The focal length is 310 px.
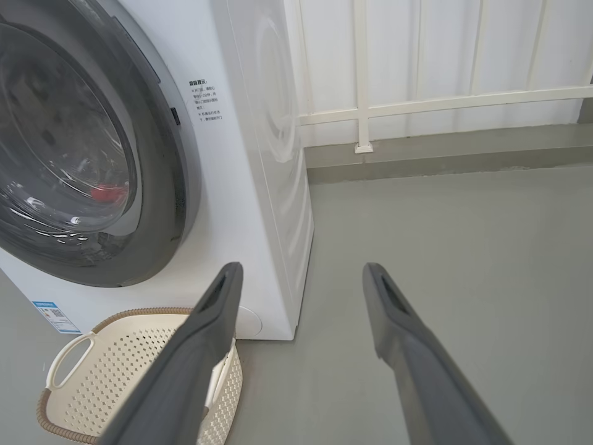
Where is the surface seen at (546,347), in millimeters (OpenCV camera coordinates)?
(467, 233, 540)

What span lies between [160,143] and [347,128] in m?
1.137

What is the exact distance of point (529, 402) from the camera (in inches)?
18.30

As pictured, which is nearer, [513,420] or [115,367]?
[513,420]

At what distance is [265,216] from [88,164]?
354 mm

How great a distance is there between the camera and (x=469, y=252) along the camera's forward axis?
796 mm

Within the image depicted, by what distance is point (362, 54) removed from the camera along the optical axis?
1128mm

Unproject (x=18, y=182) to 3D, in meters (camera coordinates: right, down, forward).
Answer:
(-0.485, -0.070, 0.514)

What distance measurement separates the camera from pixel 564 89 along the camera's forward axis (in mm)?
1064

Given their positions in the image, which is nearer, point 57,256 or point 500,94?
point 57,256

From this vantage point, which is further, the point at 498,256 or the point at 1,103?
the point at 498,256

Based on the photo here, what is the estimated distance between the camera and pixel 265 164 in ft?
1.571

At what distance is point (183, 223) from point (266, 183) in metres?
0.143

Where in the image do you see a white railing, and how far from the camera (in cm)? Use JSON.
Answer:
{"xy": [485, 99], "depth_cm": 117.7}

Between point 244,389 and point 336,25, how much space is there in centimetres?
121.5

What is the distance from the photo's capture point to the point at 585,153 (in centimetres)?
105.6

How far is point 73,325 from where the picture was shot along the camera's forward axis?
2.262ft

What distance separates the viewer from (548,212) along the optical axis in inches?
34.97
